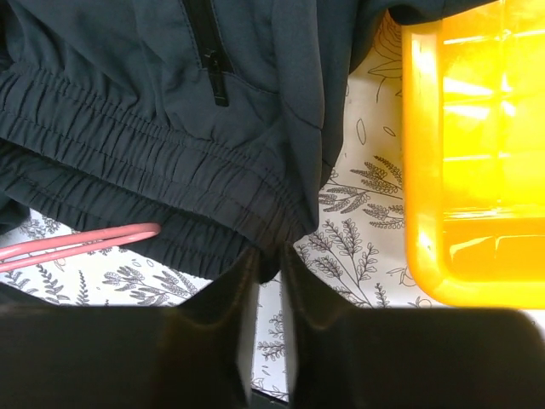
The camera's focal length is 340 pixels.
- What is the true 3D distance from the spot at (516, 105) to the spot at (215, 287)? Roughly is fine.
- Approx. 16cm
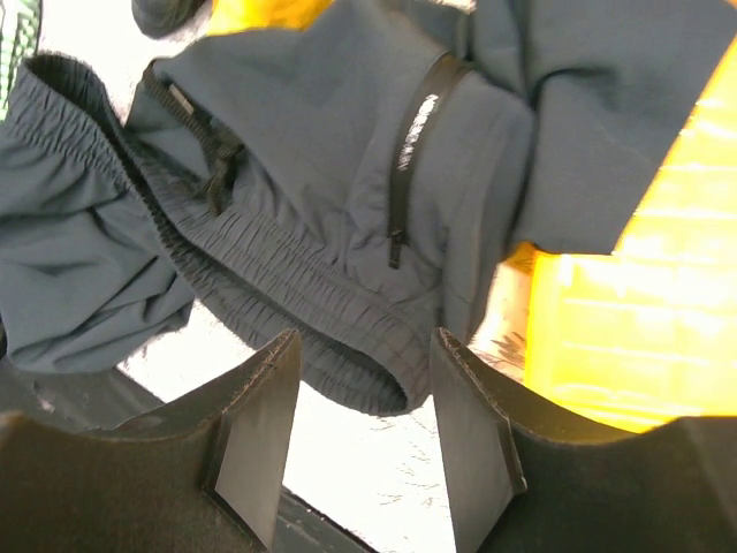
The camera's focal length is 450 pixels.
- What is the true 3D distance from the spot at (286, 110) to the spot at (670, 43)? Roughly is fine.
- Approx. 18cm
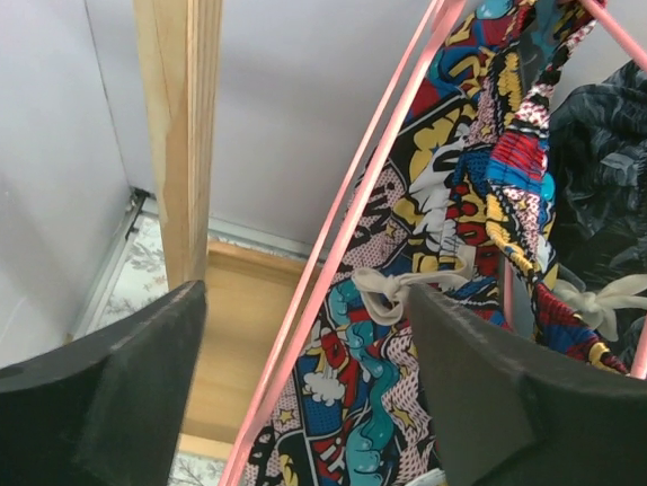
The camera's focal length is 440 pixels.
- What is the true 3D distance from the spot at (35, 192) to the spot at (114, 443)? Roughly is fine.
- Approx. 36cm
